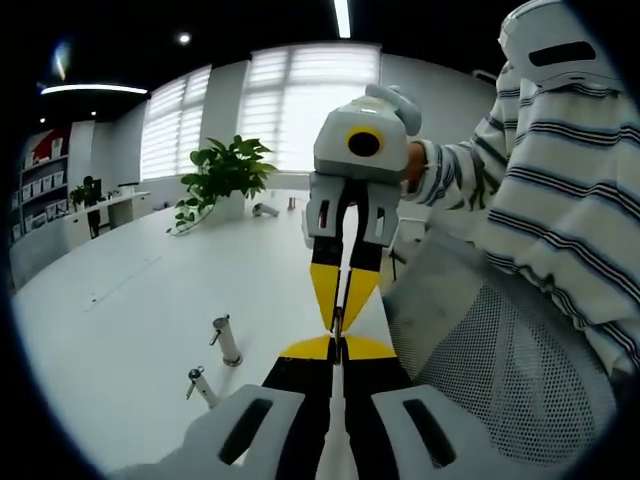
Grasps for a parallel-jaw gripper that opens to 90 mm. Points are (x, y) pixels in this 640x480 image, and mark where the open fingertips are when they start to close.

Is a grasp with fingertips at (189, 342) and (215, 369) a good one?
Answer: No

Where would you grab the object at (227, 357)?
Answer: [[208, 336], [240, 352]]

